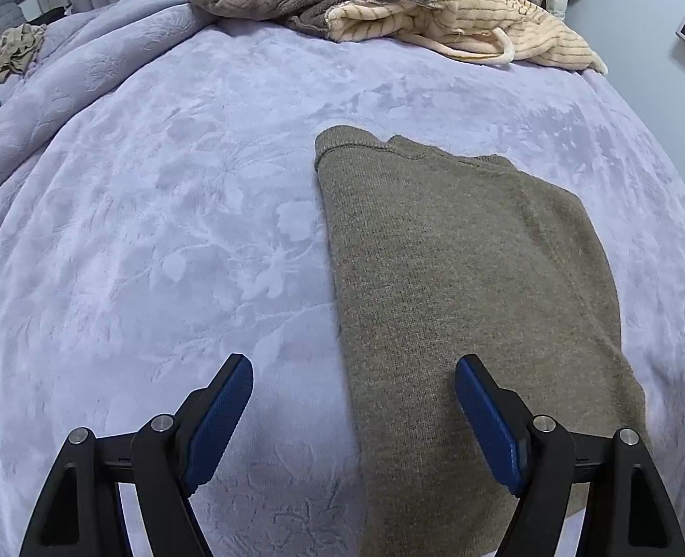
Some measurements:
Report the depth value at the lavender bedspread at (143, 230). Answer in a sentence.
The scene depth at the lavender bedspread at (143, 230) is 8.2 inches.
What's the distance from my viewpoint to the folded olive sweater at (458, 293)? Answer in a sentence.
The image puts the folded olive sweater at (458, 293) at a depth of 6.1 inches.
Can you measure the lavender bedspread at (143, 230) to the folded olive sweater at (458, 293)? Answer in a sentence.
The vector from the lavender bedspread at (143, 230) to the folded olive sweater at (458, 293) has a length of 8.8 inches.
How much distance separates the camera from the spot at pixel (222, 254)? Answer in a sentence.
The spot at pixel (222, 254) lies at roughly 8.2 inches from the camera.
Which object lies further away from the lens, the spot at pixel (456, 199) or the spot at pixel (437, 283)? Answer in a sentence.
Between the spot at pixel (456, 199) and the spot at pixel (437, 283), the more distant from the lens is the spot at pixel (456, 199).
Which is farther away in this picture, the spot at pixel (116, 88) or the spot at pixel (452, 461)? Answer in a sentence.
Depth comparison of the spot at pixel (116, 88) and the spot at pixel (452, 461): the farther is the spot at pixel (116, 88).
